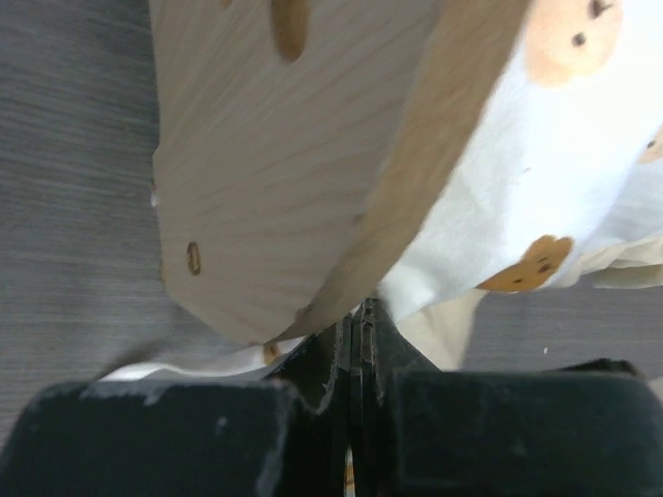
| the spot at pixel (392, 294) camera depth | 0.14 m |
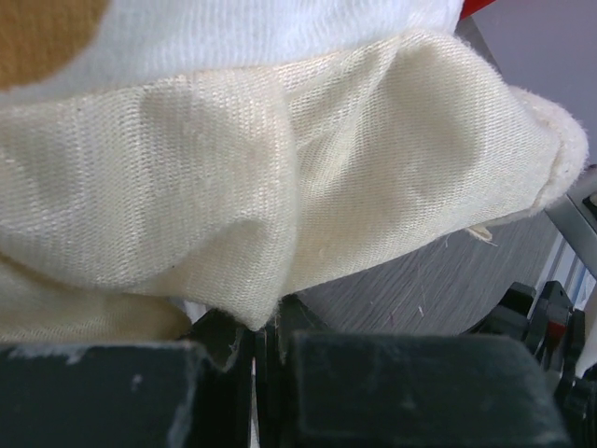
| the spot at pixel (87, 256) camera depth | 0.07 m |
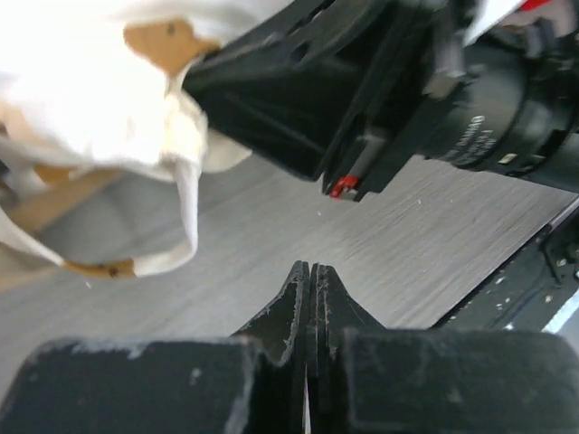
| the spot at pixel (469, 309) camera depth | 0.45 m |
